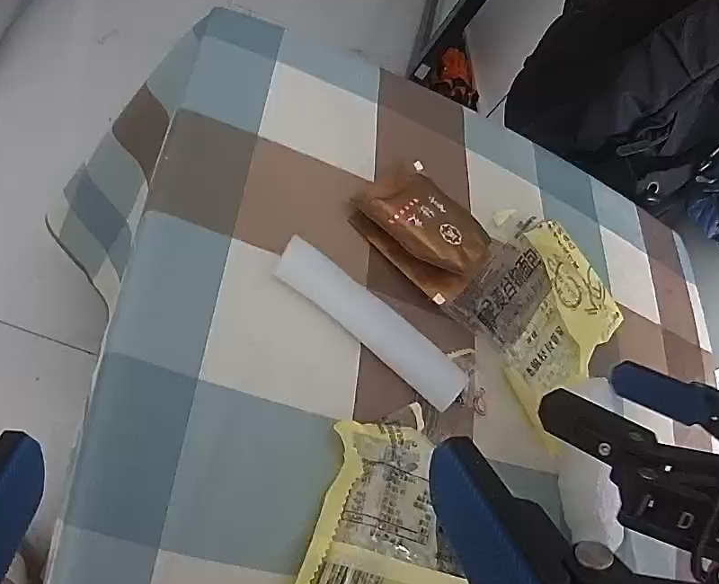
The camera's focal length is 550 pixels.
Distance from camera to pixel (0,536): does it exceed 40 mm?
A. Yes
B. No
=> A.
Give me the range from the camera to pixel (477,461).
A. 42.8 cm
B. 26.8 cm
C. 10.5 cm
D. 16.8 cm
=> C.
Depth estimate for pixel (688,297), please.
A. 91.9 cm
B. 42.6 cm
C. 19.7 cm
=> B.
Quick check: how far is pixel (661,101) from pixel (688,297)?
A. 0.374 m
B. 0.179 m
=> B.
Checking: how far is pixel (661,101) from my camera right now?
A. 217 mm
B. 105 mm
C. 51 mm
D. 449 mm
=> D.
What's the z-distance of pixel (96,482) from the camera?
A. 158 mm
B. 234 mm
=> A.
